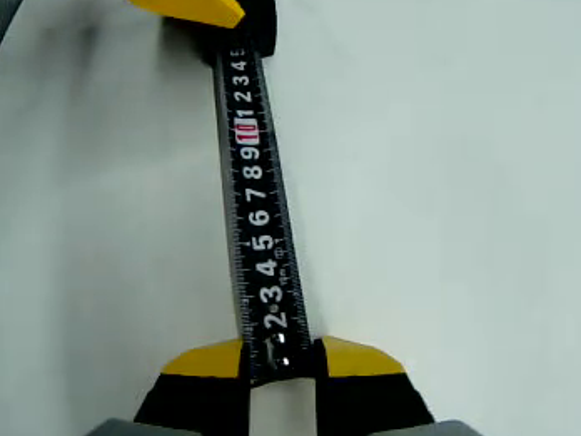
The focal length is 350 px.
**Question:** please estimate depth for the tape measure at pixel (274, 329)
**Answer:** 11 cm

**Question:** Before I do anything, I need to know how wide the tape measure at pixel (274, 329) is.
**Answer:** 2 cm

